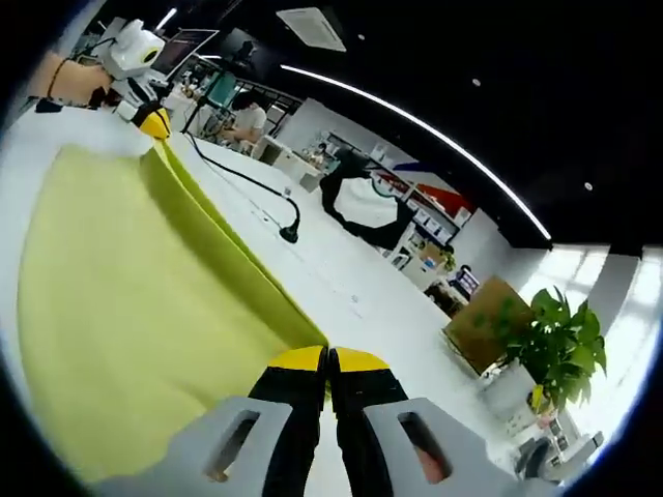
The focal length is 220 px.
Going by depth from the camera, is the point at [284, 153] the nearer one relative to the point at [405, 123]?
Yes.
The point at [308, 357]: less than 0.047m from camera?
No.
Which is nearer in depth, the point at [351, 126] or the point at [220, 136]?
The point at [220, 136].
Depth to the point at [476, 403], please.
0.30m.
Give me the range from the camera to the point at [439, 234].
4.35m.
